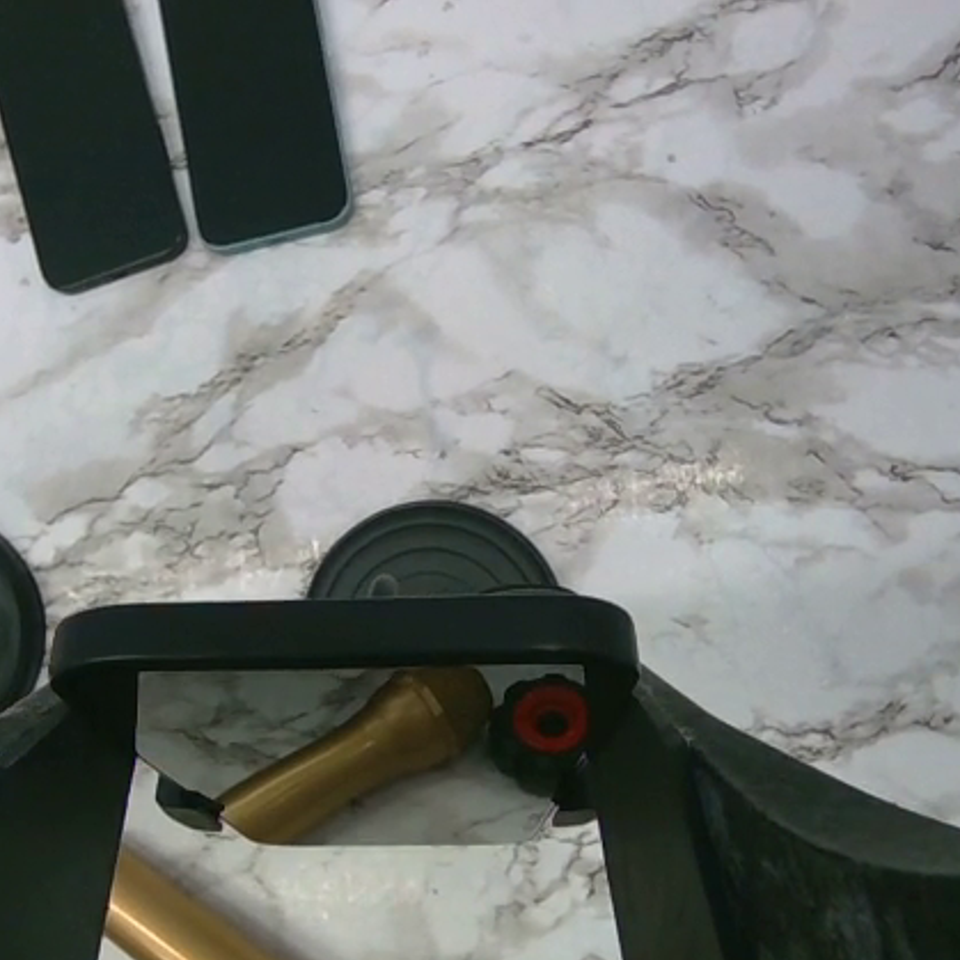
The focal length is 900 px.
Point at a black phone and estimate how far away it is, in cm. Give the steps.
Pixel: (85, 145)
Endpoints: (10, 149), (154, 111)
Size in pixels = sqrt((154 - 10)^2 + (149 - 111)^2) = 149 px
Actual size: about 7.1 cm
Depth = focal length * actual size / size in pixels = 900 * 7.1 / 149 = 42.9 cm
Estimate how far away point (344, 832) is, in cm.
16.5
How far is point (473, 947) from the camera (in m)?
0.38
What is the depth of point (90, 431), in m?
0.41
